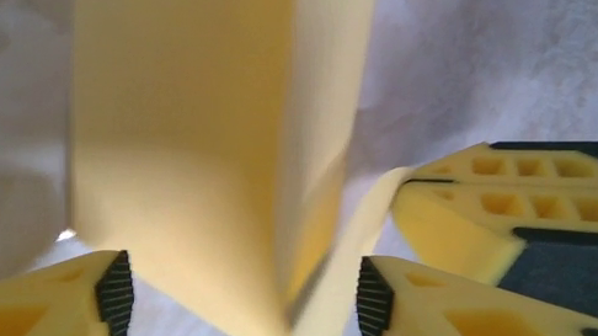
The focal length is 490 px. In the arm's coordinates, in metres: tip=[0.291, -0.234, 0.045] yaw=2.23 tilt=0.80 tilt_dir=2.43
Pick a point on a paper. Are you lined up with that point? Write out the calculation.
Paper: at (213, 48)
Going straight down, the gripper lands at: (152, 216)
Error right in the image ≈ 0.019 m
Error up in the image ≈ 0.037 m
Image right, in the arm's axes = (cos(yaw), sin(yaw)) = (cos(2.23), sin(2.23)) = (-0.612, 0.790)
Image up, in the arm's axes = (-sin(yaw), cos(yaw)) = (-0.790, -0.612)
Move = error right × image right + error up × image up = 0.019 × (-0.612, 0.790) + 0.037 × (-0.790, -0.612) = (-0.041, -0.008) m
Goal = tip + move = (0.291, -0.234) + (-0.041, -0.008) = (0.250, -0.242) m
Length of the move = √((-0.041)² + (-0.008)²) = 0.042 m
Lined up (within 0.02 m)? 0.042 ≥ 0.02, so no
